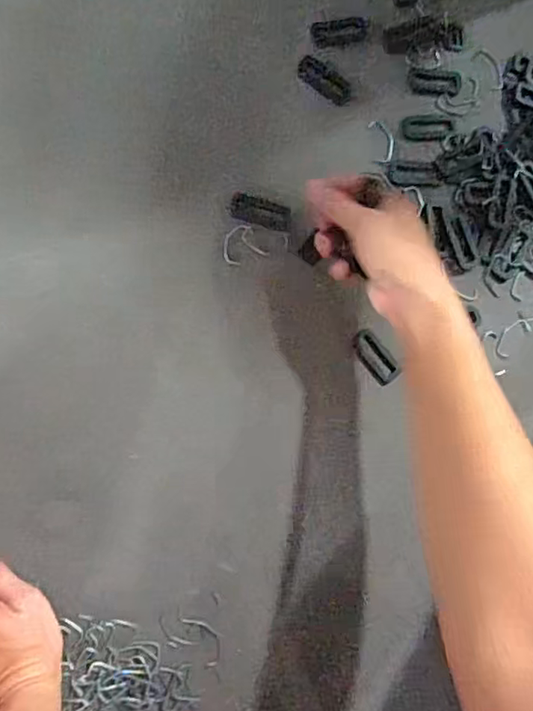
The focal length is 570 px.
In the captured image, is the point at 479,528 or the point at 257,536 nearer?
the point at 479,528

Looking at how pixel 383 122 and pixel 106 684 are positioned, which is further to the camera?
pixel 383 122

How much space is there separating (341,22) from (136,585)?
1.665 ft

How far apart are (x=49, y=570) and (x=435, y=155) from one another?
18.17 inches

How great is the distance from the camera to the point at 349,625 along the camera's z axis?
1.484 feet

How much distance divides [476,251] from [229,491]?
291 millimetres

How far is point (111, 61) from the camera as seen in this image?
47.7 cm

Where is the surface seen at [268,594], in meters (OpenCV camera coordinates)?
(0.002, 0.185, 0.438)

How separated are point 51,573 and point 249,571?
14.8cm

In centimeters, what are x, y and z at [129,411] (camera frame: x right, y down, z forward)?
(-10.9, 4.5, 45.3)

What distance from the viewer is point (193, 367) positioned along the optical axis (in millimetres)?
461

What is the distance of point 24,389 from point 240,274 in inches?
7.58

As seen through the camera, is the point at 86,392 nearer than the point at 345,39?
Yes

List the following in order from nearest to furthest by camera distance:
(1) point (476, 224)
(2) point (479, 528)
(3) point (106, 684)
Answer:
(2) point (479, 528) < (3) point (106, 684) < (1) point (476, 224)

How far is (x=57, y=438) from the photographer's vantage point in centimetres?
44.3

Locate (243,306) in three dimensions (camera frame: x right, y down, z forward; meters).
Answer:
(-0.019, -0.040, 0.466)

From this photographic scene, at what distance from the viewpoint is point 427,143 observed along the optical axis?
496 millimetres

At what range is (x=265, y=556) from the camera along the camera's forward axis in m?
0.443

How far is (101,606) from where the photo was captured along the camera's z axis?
0.425m

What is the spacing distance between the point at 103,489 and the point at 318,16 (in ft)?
1.462

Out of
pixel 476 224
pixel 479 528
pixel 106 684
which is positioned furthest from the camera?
pixel 476 224

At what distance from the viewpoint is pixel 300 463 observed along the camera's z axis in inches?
18.04

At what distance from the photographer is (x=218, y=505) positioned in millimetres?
451
